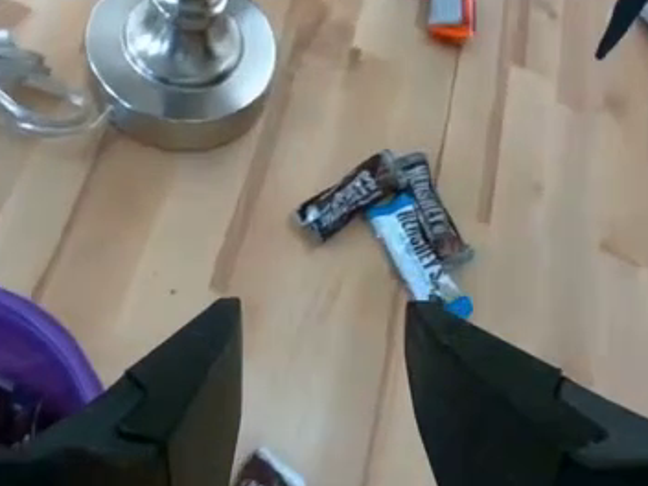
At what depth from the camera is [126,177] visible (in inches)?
14.54

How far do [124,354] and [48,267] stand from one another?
0.223ft

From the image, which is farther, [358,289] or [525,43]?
[525,43]

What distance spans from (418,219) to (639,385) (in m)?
0.188

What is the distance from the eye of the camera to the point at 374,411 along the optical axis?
0.364m

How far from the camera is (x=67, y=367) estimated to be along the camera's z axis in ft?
0.714

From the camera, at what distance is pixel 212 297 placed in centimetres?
35.9

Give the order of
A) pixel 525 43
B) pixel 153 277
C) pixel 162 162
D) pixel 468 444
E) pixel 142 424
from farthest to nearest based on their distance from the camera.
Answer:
1. pixel 525 43
2. pixel 162 162
3. pixel 153 277
4. pixel 468 444
5. pixel 142 424

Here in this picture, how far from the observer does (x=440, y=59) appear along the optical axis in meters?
0.481

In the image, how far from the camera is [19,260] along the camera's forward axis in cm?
33.3

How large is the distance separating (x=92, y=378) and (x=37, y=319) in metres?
0.031

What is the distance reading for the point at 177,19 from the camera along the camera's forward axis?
0.339m

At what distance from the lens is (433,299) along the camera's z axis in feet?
1.275

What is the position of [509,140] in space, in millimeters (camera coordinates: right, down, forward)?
(141, -79, 470)

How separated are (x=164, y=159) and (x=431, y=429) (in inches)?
12.63

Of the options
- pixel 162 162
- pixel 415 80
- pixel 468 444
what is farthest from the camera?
pixel 415 80

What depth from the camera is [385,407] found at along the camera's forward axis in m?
0.367

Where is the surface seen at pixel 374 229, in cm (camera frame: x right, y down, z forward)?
(3.3, -0.9, 40.2)

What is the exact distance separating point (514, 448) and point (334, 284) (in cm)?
31.4

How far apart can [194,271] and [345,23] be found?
0.781 feet

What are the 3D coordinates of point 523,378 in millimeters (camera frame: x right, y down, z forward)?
(25, 17, 78)

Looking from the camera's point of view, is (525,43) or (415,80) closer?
(415,80)
